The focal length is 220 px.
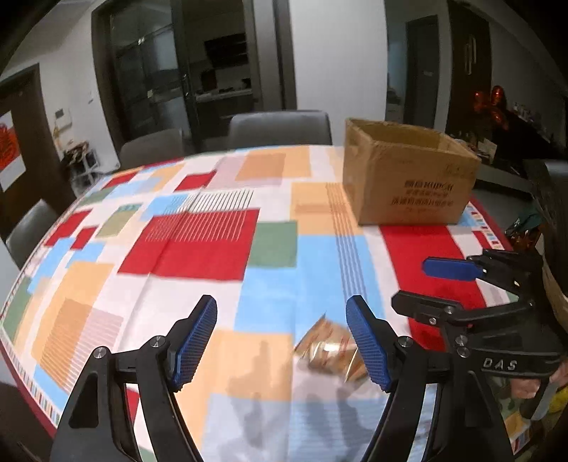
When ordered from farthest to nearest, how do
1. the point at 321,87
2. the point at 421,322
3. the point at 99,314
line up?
the point at 321,87, the point at 99,314, the point at 421,322

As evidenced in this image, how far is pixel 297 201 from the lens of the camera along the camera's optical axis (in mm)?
431

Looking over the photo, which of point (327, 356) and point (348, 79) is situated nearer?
point (327, 356)

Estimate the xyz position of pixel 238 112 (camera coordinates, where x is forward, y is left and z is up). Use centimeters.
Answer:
(293.9, 67.2, 201.4)

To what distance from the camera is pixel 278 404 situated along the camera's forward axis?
178 millimetres

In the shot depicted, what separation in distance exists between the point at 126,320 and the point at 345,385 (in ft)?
1.005

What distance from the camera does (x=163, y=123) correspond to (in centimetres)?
139.0

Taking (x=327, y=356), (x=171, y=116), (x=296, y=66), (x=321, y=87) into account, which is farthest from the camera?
(x=171, y=116)

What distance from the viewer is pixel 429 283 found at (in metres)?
0.263

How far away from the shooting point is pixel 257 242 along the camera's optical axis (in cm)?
35.3

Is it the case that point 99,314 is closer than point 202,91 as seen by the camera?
Yes

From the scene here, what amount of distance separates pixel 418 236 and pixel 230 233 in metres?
0.334

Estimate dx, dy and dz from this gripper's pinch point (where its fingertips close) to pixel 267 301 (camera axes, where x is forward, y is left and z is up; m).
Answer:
(0.141, 0.018, -0.042)

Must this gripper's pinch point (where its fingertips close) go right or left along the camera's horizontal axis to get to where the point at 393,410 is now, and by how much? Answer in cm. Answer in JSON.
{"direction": "right", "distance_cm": 3.3}

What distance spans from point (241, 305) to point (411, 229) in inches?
12.44

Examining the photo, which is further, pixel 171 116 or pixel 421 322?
pixel 171 116

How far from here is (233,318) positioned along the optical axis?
0.256 m

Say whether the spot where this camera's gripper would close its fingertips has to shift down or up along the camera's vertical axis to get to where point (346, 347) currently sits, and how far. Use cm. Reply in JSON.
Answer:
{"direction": "down", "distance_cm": 6.5}

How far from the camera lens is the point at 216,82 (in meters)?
2.906

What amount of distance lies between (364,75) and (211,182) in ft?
4.061

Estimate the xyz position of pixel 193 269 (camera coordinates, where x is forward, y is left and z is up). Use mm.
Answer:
(319, 137, -43)

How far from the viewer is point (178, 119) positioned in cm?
137.6

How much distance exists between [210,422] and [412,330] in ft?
0.838

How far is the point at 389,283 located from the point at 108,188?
95.3 centimetres

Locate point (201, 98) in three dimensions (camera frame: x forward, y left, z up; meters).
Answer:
(2.738, 1.266, 2.252)

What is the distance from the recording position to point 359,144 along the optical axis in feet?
0.998

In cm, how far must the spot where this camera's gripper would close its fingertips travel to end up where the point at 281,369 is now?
12.8
